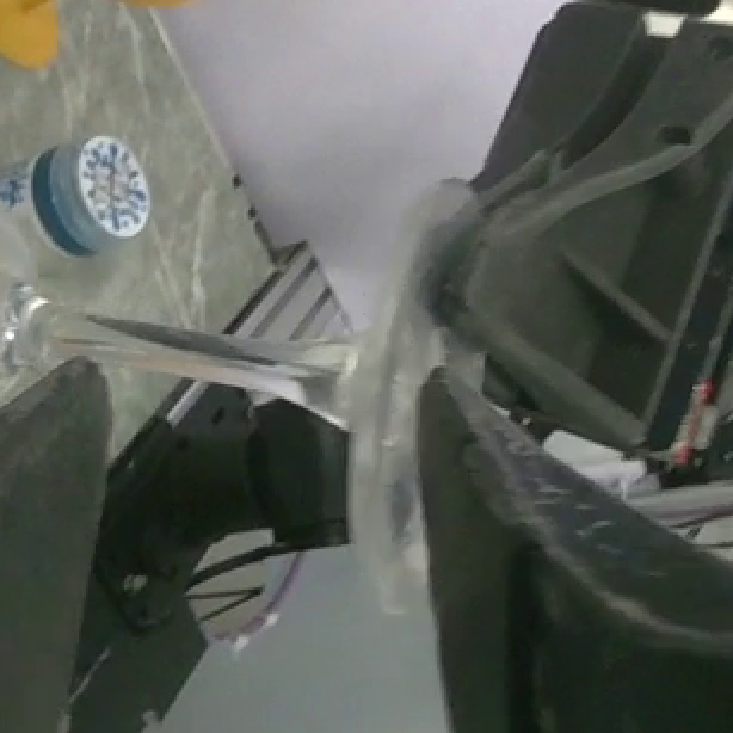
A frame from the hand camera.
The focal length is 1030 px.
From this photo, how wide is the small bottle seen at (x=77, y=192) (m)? 0.072 m
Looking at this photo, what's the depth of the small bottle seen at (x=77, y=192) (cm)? 54.2 cm
